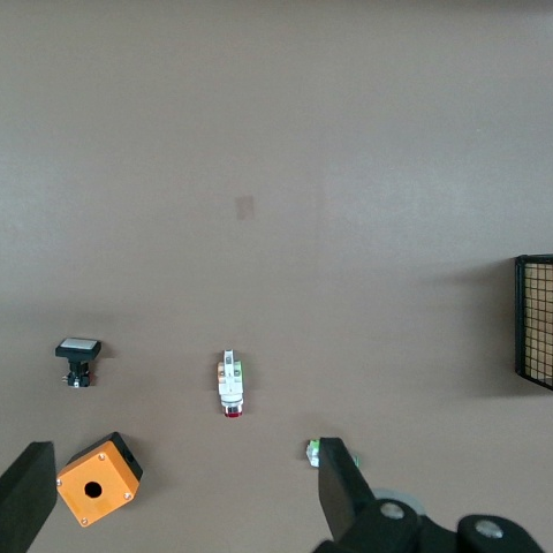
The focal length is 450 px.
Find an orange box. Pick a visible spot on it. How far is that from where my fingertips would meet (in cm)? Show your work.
Where the fingertips would meet: at (189, 450), depth ≈ 16.4 cm
Orange box: at (100, 478), depth ≈ 54.0 cm
Forward = object depth − fingertip depth = 54.0 − 16.4 = 37.6 cm
Right of the fingertips ≈ -13.2 cm
Down from the fingertips ≈ 17.7 cm
Total distance = √(forward² + right² + down²) = √(37.6² + (-13.2)² + 17.7²) = 43.6 cm
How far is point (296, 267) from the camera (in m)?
0.578
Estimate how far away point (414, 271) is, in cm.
57.5
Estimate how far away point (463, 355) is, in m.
0.582
